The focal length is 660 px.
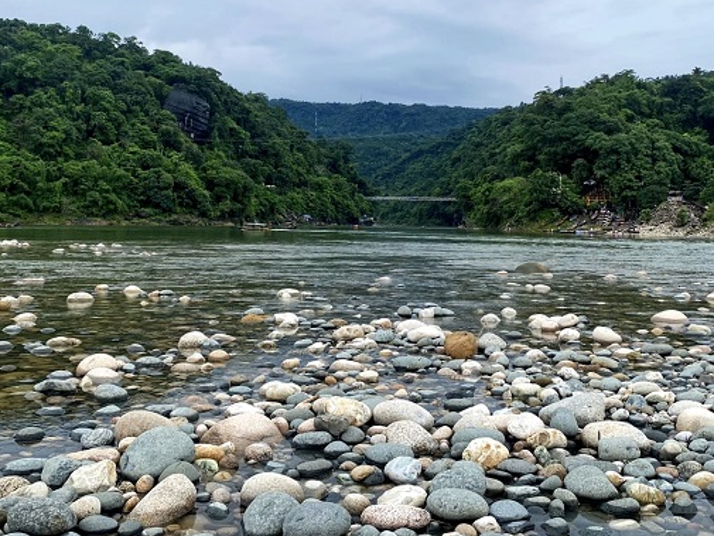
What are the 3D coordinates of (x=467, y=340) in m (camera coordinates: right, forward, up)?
(1.77, 10.67, -1.16)

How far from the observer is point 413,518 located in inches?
188

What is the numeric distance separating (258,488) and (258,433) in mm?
1348

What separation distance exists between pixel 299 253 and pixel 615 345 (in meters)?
29.0

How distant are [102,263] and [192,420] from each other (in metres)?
22.6

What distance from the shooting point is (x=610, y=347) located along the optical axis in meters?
11.2

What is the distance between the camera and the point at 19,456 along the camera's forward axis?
5915 millimetres

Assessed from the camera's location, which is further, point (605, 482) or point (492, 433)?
point (492, 433)

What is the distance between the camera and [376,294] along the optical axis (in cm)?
1886

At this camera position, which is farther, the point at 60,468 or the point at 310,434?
the point at 310,434

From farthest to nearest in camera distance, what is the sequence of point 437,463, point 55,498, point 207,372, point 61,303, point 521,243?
point 521,243 > point 61,303 > point 207,372 > point 437,463 > point 55,498

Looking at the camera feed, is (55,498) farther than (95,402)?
No

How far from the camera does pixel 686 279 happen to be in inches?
975

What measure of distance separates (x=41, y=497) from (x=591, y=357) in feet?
26.4

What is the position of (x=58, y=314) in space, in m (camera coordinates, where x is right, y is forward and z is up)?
(-6.17, 13.72, -0.96)

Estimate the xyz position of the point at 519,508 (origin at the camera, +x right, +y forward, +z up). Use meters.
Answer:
(1.21, 4.98, -1.79)

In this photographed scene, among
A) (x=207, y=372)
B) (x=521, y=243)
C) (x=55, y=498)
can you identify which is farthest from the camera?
(x=521, y=243)

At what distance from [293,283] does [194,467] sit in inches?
632

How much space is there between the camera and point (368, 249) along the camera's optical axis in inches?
1828

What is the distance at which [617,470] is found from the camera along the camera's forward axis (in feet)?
19.0

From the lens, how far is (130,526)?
183 inches

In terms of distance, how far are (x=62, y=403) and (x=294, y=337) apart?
4.95 meters

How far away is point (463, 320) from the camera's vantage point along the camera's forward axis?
567 inches
